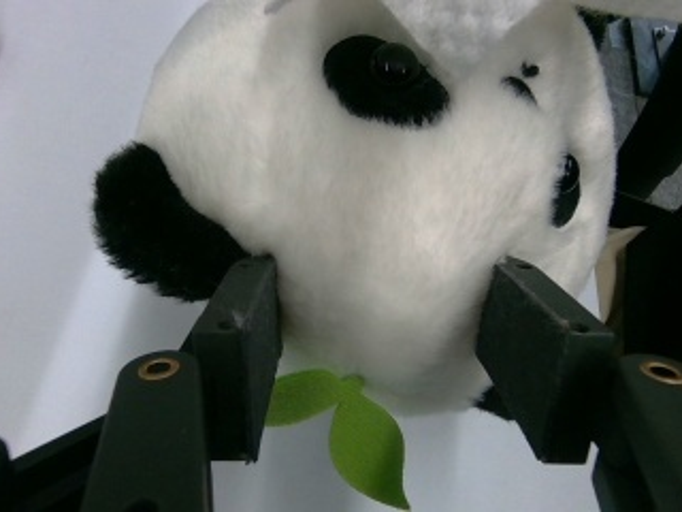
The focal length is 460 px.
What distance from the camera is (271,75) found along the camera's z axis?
0.083 metres

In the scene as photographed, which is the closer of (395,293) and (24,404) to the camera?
(395,293)

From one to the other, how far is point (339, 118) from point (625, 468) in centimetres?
6.9

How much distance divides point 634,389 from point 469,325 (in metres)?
0.036

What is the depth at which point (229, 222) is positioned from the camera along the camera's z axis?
0.090 meters

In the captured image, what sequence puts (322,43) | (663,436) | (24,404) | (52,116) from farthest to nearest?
(52,116) → (24,404) → (322,43) → (663,436)

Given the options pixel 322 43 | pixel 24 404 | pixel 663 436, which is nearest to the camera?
pixel 663 436

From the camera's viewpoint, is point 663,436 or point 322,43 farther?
point 322,43

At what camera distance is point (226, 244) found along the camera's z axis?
9.4 centimetres

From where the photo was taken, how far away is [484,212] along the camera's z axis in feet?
0.283

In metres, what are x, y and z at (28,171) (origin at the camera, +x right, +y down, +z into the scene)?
(-0.153, -0.041, 0.224)

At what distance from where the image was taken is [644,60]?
118.5 centimetres

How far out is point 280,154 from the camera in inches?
3.32

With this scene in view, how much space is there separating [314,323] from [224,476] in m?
0.115

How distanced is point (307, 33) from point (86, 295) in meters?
0.171

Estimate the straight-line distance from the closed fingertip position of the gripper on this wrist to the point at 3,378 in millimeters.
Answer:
170

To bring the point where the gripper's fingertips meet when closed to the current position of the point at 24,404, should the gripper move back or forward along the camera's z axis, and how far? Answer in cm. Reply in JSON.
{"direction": "forward", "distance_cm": 7.0}

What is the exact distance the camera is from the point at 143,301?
0.203 m

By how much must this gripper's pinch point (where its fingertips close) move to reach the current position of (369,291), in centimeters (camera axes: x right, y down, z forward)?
(-0.4, -0.1, -2.4)

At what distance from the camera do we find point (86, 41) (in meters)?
0.257

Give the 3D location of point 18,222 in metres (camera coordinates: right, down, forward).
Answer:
(-0.150, -0.015, 0.213)

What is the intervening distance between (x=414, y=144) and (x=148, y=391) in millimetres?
58

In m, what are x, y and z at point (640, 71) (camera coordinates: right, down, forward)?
(0.763, -0.470, 1.173)

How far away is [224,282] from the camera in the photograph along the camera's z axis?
0.083m

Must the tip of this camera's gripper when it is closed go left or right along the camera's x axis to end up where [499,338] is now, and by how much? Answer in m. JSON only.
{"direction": "right", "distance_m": 0.021}
